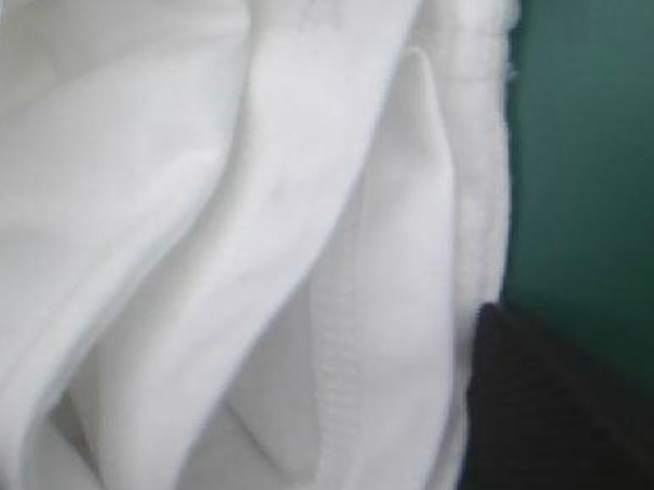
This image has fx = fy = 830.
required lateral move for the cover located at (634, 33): right
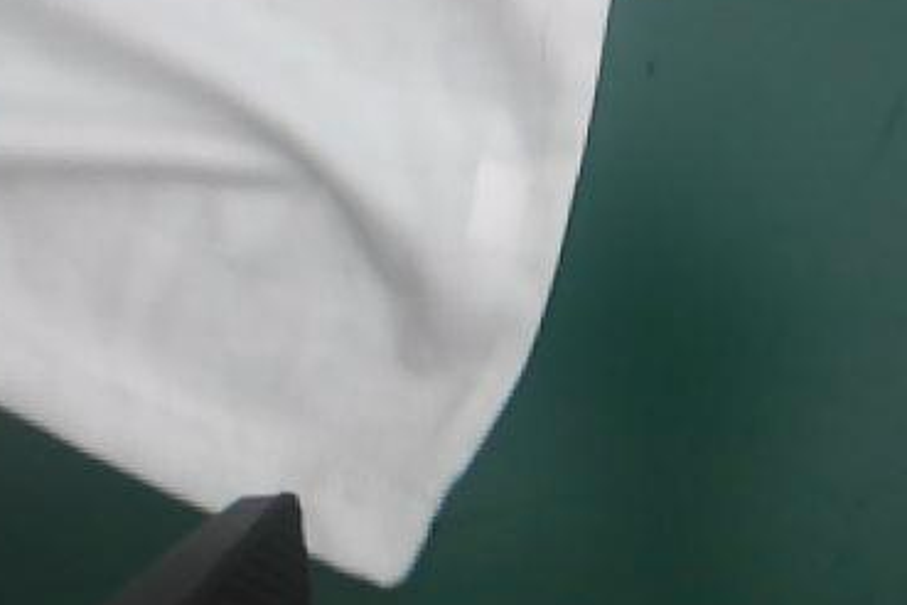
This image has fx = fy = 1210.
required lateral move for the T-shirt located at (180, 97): left
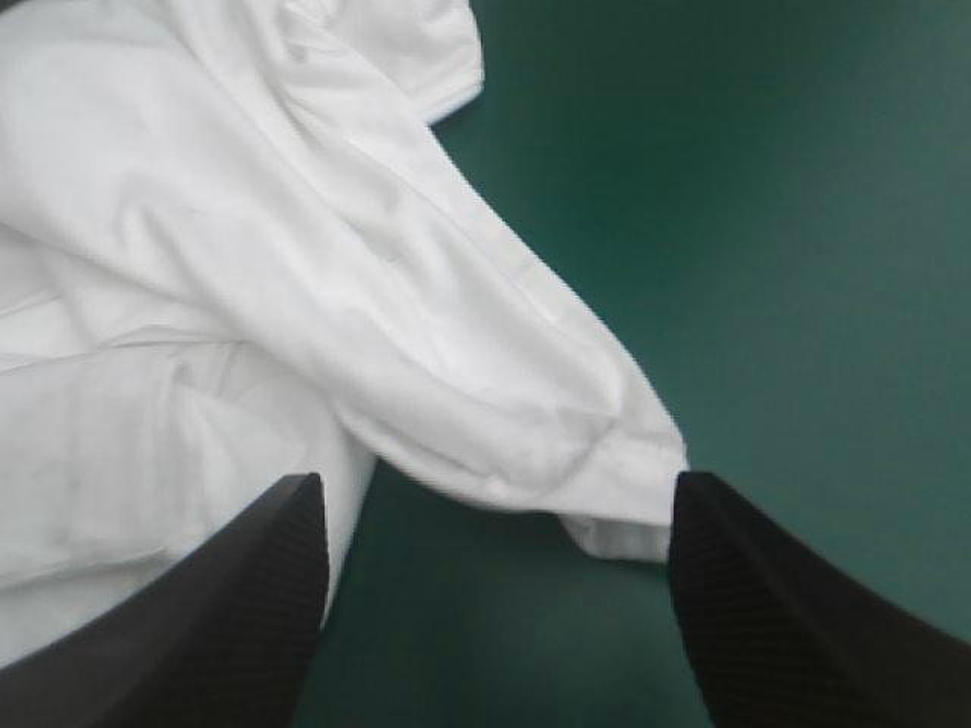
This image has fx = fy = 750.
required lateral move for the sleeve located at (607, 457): right
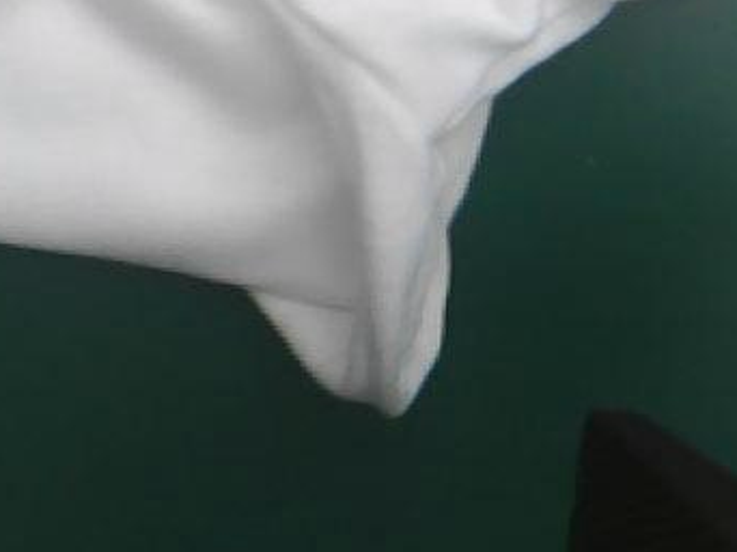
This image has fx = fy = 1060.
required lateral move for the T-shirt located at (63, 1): left
